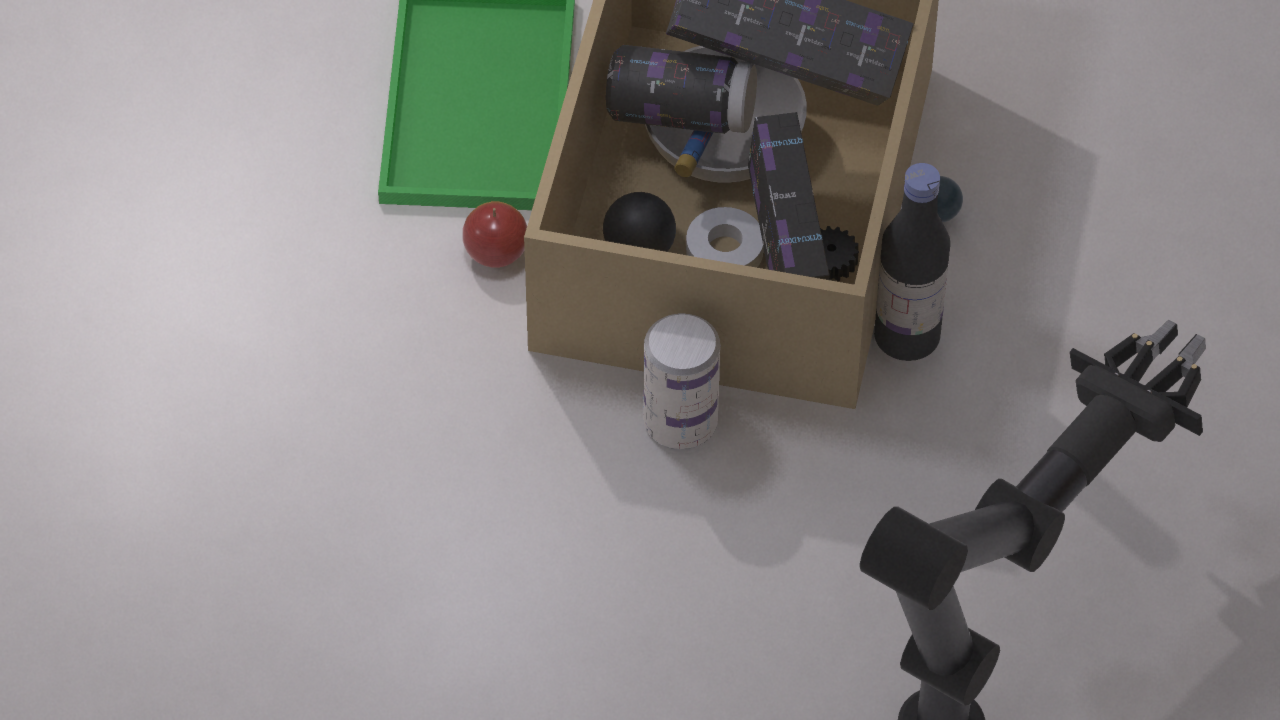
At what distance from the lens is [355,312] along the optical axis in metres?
3.691

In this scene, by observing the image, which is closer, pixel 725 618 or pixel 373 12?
pixel 725 618

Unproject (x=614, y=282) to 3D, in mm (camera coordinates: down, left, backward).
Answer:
(-68, 22, -3553)

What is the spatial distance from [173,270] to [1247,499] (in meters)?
0.992

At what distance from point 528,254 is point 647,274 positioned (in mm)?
106

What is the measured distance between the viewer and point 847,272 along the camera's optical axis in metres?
3.704

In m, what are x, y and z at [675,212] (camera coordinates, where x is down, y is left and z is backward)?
(-0.136, -0.033, -3.754)

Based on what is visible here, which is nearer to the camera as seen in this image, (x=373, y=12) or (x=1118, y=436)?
(x=1118, y=436)

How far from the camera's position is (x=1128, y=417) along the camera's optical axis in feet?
11.243

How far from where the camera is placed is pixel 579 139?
12.063 ft

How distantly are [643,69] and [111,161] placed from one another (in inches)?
20.12

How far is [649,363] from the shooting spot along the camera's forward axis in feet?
11.550

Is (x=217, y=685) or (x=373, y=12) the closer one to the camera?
(x=217, y=685)

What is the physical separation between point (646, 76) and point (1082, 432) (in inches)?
21.96

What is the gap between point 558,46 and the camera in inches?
152.29

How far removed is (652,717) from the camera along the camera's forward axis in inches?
135.70

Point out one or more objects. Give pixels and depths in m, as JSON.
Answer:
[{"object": "jar", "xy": [681, 89], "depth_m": 3.684}, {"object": "ball", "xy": [640, 222], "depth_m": 3.669}]

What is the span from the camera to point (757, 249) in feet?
12.158
